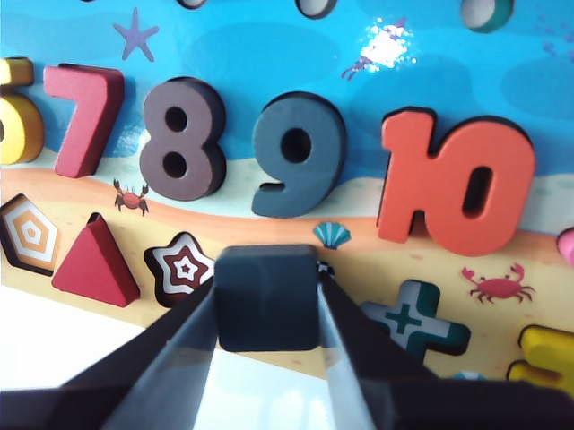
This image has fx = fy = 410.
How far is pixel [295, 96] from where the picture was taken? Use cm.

around 11.9 centimetres

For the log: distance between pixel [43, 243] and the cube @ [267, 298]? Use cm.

around 11.2 centimetres

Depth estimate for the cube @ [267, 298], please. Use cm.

around 12.6 centimetres

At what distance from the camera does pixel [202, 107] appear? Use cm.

around 12.5 centimetres

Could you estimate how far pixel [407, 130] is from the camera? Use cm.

around 11.0 centimetres

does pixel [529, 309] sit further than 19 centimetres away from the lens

no

